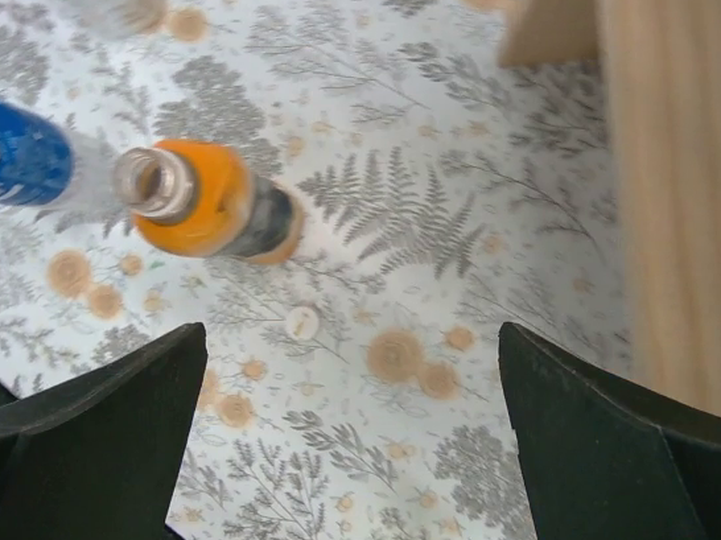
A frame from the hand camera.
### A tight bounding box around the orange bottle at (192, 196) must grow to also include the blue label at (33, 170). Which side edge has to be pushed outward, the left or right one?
left

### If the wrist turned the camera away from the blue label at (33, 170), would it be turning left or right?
right

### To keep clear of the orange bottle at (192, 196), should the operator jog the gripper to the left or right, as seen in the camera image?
right

